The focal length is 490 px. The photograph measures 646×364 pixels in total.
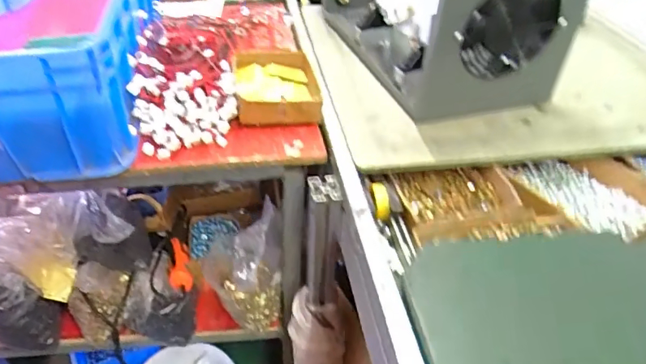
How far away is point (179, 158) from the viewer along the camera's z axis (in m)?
0.70

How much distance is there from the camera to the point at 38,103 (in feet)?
1.86

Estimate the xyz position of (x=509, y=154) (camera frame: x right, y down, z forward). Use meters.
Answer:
(0.261, -0.040, 0.736)

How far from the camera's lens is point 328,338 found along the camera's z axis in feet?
2.78

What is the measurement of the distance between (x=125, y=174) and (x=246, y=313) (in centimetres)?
41.0

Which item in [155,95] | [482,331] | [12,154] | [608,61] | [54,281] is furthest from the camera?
[608,61]

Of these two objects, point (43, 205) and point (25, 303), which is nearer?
point (25, 303)

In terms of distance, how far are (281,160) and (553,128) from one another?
0.40m

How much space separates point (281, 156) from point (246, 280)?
23.0 cm

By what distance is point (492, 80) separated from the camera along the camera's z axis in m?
0.78

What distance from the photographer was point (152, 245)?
3.367 ft

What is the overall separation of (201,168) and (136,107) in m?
0.15

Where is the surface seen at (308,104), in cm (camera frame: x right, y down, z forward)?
(-2.4, -12.0, 75.3)

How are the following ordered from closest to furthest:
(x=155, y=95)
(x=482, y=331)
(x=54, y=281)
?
(x=482, y=331) → (x=155, y=95) → (x=54, y=281)

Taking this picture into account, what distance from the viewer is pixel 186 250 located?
1024mm

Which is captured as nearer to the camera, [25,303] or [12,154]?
[12,154]

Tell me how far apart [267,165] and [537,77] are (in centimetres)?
43.7

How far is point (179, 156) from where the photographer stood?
70.3 cm

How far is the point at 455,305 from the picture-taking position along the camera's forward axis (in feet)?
1.66

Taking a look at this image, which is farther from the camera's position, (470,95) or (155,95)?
(470,95)

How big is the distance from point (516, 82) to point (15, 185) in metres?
0.76

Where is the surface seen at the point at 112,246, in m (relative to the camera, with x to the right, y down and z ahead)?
(-0.400, 0.122, 0.902)

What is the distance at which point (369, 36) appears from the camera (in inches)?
37.54
